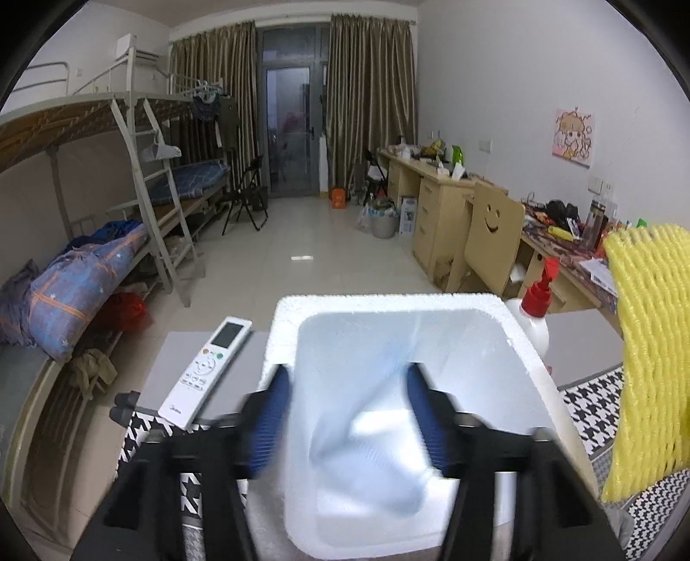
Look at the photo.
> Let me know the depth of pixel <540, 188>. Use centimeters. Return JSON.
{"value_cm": 120.4}
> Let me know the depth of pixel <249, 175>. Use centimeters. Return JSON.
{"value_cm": 277.6}
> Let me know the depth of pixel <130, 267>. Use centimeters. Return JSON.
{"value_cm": 115.4}
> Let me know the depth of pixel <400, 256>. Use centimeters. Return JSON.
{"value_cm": 218.0}
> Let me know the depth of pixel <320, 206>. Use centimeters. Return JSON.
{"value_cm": 317.4}
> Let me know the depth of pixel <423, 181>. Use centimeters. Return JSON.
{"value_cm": 174.1}
